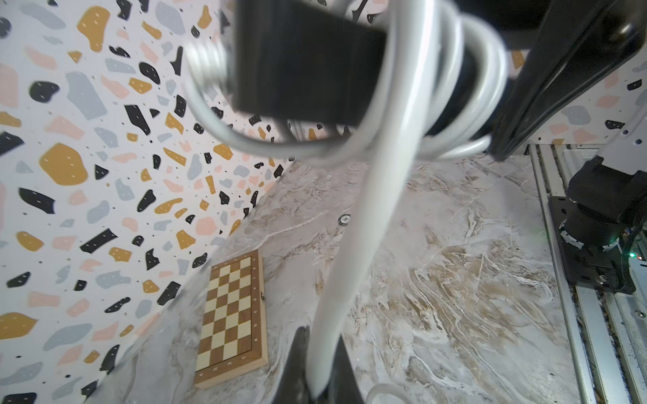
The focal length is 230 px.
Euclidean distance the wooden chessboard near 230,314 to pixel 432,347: 0.365 m
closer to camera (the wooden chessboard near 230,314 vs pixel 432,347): pixel 432,347
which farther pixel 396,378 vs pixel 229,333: pixel 229,333
